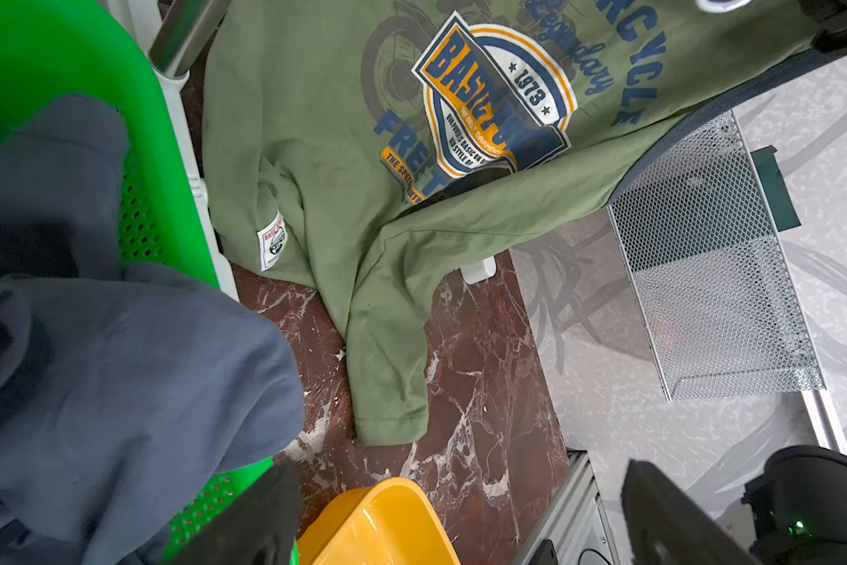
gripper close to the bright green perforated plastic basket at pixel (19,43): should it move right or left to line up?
Left.
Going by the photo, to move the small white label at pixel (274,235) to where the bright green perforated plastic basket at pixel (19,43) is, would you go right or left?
Left.
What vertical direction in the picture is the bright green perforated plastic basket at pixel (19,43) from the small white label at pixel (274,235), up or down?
Up.
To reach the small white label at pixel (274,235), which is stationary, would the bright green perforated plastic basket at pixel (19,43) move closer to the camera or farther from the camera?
Farther.
